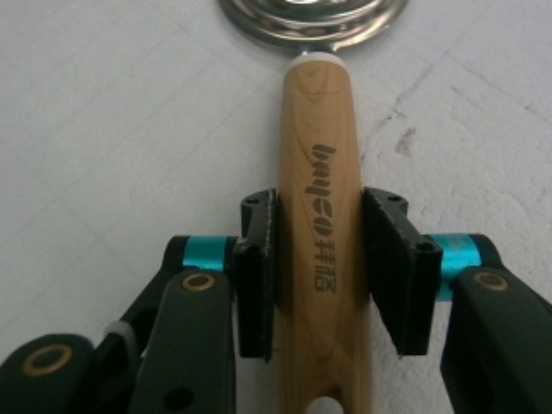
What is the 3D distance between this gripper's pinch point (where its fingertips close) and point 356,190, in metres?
0.026

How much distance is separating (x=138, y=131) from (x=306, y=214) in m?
0.071

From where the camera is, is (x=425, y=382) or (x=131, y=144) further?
(x=131, y=144)

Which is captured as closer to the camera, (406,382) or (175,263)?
(175,263)

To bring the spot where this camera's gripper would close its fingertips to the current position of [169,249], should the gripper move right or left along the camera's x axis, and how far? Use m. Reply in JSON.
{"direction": "left", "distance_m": 0.031}

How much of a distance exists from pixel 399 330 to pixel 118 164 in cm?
9.7

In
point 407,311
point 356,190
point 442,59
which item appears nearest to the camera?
point 407,311

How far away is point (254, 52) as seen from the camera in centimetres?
13.4

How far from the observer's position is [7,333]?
105 millimetres

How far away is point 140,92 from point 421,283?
110mm

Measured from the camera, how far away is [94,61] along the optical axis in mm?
133

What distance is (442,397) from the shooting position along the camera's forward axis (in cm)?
10.1

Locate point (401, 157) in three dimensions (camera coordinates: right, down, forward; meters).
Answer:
(0.041, -0.016, 0.122)

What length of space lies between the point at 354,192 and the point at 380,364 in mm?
50

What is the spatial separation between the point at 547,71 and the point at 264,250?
0.132 metres

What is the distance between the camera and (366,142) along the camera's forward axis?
0.406ft

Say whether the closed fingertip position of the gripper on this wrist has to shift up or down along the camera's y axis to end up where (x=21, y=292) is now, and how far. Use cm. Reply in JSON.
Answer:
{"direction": "down", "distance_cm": 1.8}

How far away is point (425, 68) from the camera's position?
0.436 ft

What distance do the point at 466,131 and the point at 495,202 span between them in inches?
1.02

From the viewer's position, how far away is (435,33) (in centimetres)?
13.8

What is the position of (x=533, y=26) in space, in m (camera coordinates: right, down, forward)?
(0.097, -0.068, 0.139)

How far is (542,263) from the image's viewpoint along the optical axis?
11.2cm

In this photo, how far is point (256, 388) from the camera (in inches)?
3.87

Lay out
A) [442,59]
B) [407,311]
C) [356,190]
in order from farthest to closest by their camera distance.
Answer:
[442,59], [356,190], [407,311]

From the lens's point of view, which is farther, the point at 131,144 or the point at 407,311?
the point at 131,144

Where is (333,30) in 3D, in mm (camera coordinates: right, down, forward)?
(21, -63, 133)

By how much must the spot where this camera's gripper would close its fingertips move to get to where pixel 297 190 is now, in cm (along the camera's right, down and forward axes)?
(-0.5, -1.0, -2.5)
